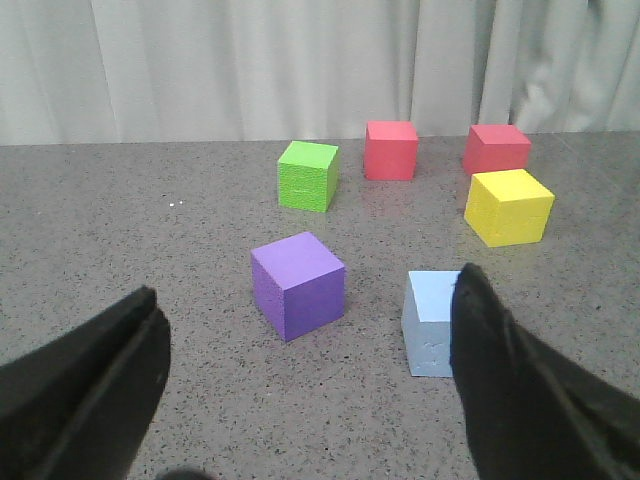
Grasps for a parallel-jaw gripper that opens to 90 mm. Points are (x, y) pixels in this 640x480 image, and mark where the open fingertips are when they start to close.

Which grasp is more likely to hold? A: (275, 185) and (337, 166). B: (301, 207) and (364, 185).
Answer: A

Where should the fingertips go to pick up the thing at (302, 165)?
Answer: [[272, 178], [345, 174]]

